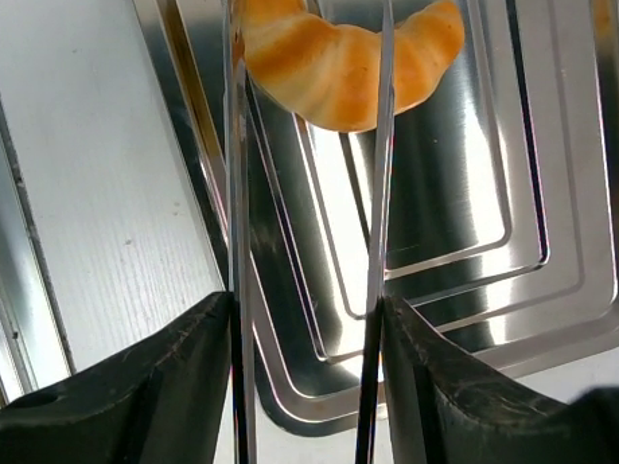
| the spot at pixel column 568, row 78 depth from viewpoint (centimeters) | 30.0 |
| the spot at pixel column 479, row 151 depth from viewpoint (centimeters) | 30.5 |
| the spot at pixel column 78, row 370 depth from viewpoint (centimeters) | 31.1 |
| the spot at pixel column 86, row 116 depth from viewpoint (centimeters) | 28.0 |
| the spot at pixel column 304, row 445 depth from viewpoint (centimeters) | 33.6 |
| the spot at pixel column 245, row 97 depth from viewpoint (centimeters) | 28.4 |
| depth to the spot at pixel column 534, row 30 (centimeters) | 29.3 |
| spatial distance the spot at pixel column 568, row 78 to the spot at pixel column 86, row 116 (centimeters) | 26.8 |
